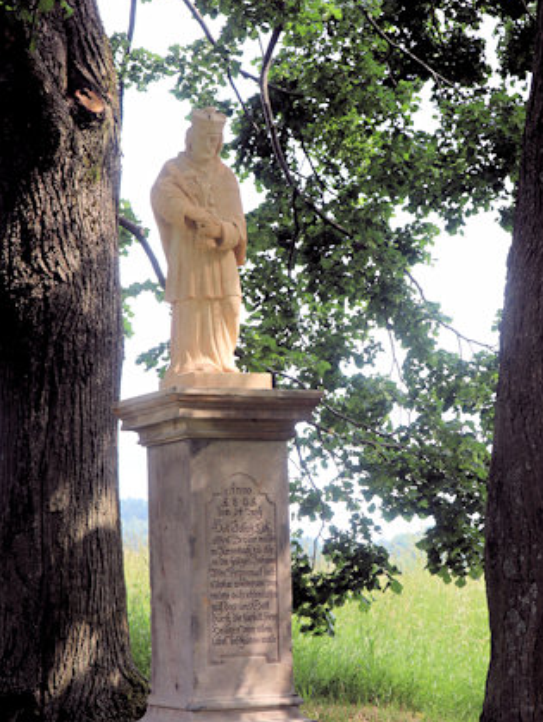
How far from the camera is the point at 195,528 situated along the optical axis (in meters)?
7.11

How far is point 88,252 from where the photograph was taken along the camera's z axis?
10.9 metres

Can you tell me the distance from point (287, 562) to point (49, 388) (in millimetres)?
3877

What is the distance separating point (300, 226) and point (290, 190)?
1.32 feet

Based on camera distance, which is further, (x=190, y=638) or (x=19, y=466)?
(x=19, y=466)

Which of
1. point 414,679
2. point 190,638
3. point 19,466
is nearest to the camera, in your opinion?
point 190,638

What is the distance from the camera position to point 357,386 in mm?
13198

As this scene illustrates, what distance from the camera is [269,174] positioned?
13.9m

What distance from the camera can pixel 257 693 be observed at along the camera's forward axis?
7166 mm

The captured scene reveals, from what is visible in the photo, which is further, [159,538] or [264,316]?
[264,316]

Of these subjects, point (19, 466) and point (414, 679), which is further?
point (414, 679)

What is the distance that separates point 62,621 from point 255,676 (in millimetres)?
3413

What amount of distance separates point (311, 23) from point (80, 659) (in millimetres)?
7176

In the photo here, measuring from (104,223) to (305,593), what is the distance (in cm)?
399

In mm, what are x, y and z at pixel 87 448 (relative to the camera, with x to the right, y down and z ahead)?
(-1541, 735, 10614)

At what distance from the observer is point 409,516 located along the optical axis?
12.4 metres

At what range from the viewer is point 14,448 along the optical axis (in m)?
10.5

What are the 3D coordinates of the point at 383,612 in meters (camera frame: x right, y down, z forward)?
(1.43, 3.22, 16.11)

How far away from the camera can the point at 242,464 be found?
24.0ft

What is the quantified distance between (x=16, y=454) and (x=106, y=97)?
10.6 ft

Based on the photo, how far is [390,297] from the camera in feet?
43.9

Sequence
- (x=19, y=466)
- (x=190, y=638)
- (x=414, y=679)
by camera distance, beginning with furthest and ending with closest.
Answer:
(x=414, y=679), (x=19, y=466), (x=190, y=638)

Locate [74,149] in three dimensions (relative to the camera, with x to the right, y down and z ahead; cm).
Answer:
(-168, -181, 1094)
